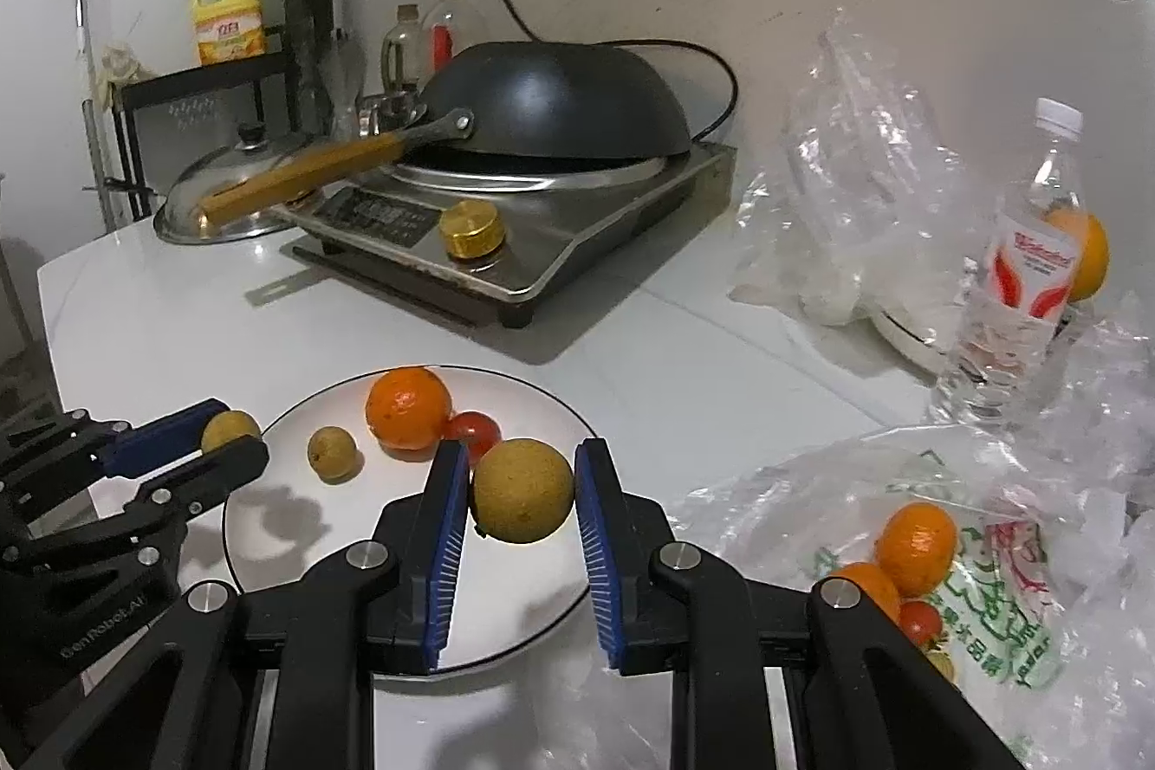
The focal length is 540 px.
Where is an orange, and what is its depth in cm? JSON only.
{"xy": [409, 402], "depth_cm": 25.3}
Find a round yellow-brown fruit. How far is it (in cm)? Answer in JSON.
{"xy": [525, 488], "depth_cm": 11.1}
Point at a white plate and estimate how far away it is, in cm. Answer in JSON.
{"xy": [289, 519], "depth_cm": 22.8}
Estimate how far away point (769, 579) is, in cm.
19.1
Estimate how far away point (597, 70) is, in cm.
46.0
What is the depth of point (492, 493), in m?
0.112
